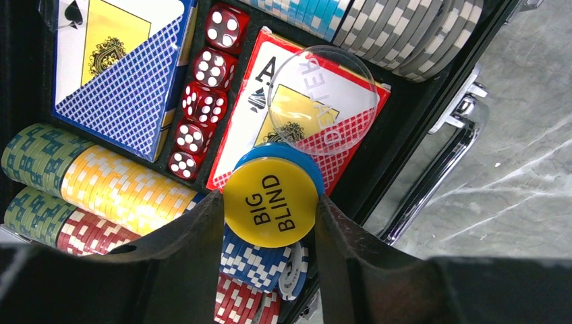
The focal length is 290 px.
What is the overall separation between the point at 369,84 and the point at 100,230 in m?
0.179

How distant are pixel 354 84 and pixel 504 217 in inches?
5.15

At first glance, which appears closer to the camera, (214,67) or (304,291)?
(214,67)

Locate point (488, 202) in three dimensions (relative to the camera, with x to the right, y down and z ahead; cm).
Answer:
(12.2, 2.3, 17.4)

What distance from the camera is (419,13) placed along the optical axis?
0.101 metres

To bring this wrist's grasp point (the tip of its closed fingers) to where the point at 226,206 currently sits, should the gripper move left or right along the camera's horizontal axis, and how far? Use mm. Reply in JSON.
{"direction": "left", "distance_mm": 21}

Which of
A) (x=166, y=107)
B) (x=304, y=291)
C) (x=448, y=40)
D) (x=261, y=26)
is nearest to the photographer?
(x=448, y=40)

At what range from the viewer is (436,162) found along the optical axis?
16.6 centimetres

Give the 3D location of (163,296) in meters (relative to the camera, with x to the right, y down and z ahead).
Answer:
(-0.027, 0.030, 0.065)

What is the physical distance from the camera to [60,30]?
14.4cm

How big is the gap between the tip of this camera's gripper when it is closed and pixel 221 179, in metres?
0.034

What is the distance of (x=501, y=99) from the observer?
150mm

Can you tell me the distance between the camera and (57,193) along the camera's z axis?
0.535ft

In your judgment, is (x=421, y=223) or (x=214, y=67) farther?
(x=421, y=223)

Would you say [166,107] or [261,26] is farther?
[166,107]

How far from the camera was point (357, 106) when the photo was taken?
133 millimetres

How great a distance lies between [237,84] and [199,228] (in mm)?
81

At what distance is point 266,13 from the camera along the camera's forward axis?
129 millimetres

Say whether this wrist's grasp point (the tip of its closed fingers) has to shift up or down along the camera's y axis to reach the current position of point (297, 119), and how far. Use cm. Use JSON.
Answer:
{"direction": "up", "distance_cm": 3.9}

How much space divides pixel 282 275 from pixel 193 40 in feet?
0.456

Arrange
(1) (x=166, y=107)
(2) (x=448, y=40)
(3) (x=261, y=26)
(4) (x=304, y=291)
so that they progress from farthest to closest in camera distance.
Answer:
(4) (x=304, y=291) > (1) (x=166, y=107) > (3) (x=261, y=26) > (2) (x=448, y=40)

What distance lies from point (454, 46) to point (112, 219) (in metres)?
0.188

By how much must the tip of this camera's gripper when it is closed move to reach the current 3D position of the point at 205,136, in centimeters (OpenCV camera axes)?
(-3.7, -3.2, 0.7)

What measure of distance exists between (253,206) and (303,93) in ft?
0.188

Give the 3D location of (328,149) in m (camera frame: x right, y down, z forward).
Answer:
(0.021, -0.007, 0.143)

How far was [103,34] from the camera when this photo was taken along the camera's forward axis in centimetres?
14.2

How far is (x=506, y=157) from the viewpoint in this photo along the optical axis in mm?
161
